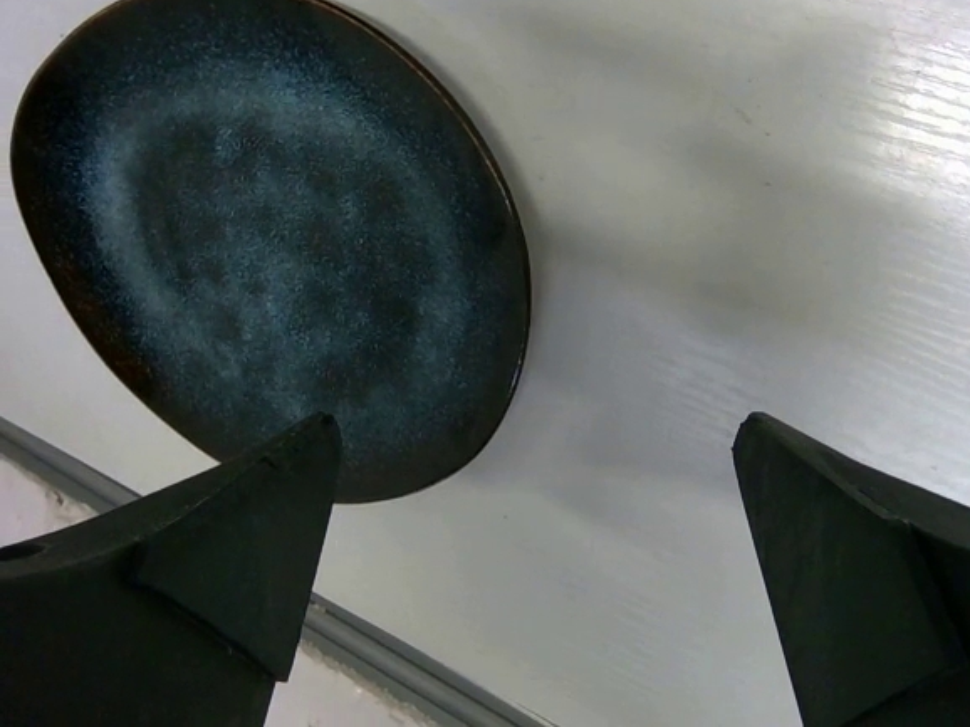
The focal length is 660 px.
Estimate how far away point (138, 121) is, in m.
0.221
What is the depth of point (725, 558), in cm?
20.6
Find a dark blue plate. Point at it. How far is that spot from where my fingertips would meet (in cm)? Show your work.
Where the fingertips would meet: at (536, 428), depth ≈ 14.9 cm
Dark blue plate: at (271, 215), depth ≈ 21.5 cm
Ahead = object depth − fingertip depth = 21.5 − 14.9 = 6.6 cm
Right of the fingertips ≈ -8.8 cm
Down from the fingertips ≈ -6.0 cm
Straight-line distance = √(ahead² + right² + down²) = √(6.6² + (-8.8)² + (-6.0)²) = 12.5 cm
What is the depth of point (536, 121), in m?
0.185
